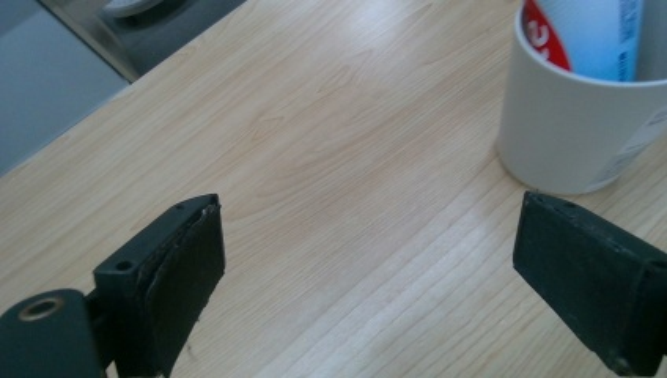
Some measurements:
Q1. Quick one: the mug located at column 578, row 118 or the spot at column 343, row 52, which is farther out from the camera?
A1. spot at column 343, row 52

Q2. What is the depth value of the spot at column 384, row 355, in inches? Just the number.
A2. 7.4

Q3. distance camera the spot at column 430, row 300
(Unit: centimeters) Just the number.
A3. 19.6

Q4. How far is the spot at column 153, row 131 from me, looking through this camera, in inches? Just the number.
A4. 13.2

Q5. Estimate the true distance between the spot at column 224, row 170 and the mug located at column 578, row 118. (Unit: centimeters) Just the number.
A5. 24.2

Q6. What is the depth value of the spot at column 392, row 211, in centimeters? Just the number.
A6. 22.7

